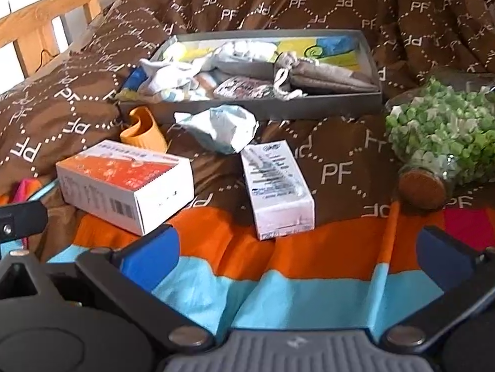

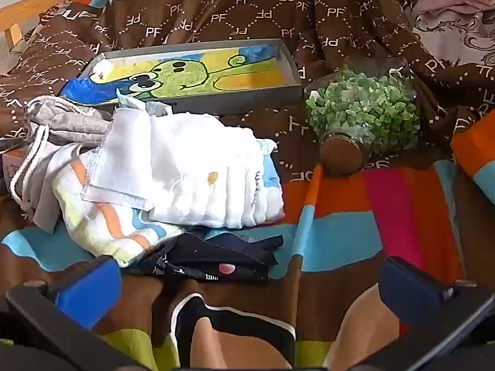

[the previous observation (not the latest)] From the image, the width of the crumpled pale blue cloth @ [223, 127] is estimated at 5.3 centimeters.
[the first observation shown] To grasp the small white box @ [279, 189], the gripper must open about 5.3 centimeters.
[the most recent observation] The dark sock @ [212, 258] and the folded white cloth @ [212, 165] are 9.2 centimeters apart.
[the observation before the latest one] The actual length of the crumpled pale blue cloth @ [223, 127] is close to 7.5 centimeters.
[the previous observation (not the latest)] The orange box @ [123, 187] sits 28.5 centimeters from the camera.
